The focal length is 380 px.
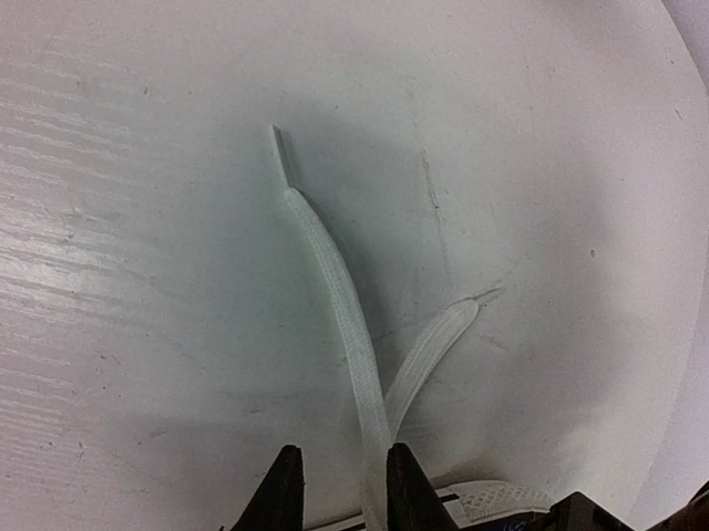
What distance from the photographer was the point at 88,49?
0.244ft

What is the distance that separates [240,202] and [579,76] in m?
0.193

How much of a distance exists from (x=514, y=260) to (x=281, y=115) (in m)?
0.109

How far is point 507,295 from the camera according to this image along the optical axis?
15.0 centimetres

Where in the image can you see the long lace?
(332, 288)

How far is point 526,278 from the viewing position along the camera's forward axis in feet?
0.508

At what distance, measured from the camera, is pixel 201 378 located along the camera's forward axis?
9.9 cm

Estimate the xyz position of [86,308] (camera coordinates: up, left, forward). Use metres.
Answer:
(-0.011, 0.068, 0.083)

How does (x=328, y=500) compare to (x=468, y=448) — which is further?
(x=468, y=448)

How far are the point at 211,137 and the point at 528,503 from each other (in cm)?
19.1

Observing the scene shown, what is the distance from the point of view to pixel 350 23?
10.7cm

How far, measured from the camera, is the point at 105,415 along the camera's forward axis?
0.087m

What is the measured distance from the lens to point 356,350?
0.394 ft

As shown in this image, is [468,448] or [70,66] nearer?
[70,66]

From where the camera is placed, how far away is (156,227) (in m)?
0.090

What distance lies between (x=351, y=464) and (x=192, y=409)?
0.061 metres

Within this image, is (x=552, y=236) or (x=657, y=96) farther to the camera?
(x=657, y=96)

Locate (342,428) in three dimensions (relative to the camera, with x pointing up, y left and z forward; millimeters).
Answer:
(-55, 1, 121)
